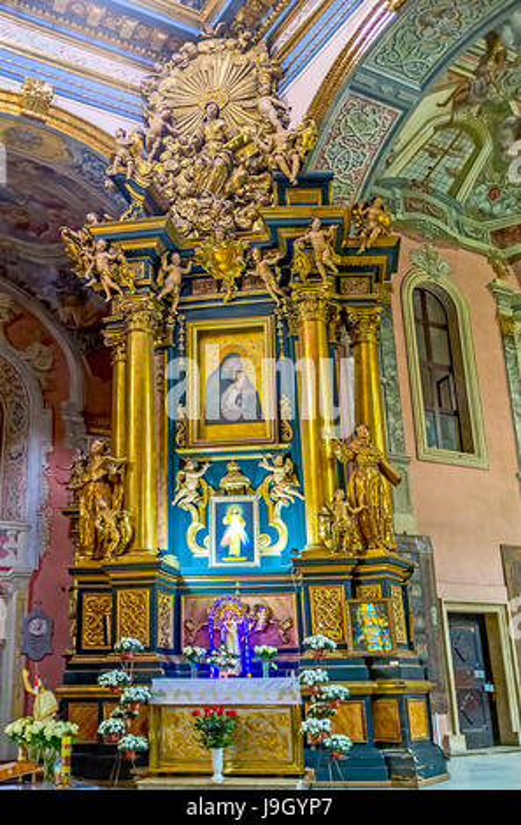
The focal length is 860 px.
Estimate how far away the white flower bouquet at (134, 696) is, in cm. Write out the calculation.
Edge pixels: (120, 696), (151, 695)
Physical size ≈ 27.2 cm
Size in pixels = sqrt((151 - 120)^2 + (696 - 695)^2) = 31 px
Distance from the camera = focal length * physical size / size in pixels = 860 * 27.2 / 31 = 754.6 cm
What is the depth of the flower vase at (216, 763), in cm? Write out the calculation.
Edge pixels: (217, 748), (217, 783)
Physical size ≈ 29.1 cm
Size in pixels = 783 - 748 = 35 px
Distance from the camera = focal length * physical size / size in pixels = 860 * 29.1 / 35 = 715.0 cm
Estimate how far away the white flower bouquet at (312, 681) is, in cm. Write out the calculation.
Edge pixels: (298, 679), (329, 679)
Physical size ≈ 26.1 cm
Size in pixels = 329 - 298 = 31 px
Distance from the camera = focal length * physical size / size in pixels = 860 * 26.1 / 31 = 724.1 cm
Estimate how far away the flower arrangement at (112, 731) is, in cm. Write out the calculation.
Edge pixels: (98, 729), (126, 729)
Physical size ≈ 24.3 cm
Size in pixels = 126 - 98 = 28 px
Distance from the camera = focal length * physical size / size in pixels = 860 * 24.3 / 28 = 746.4 cm
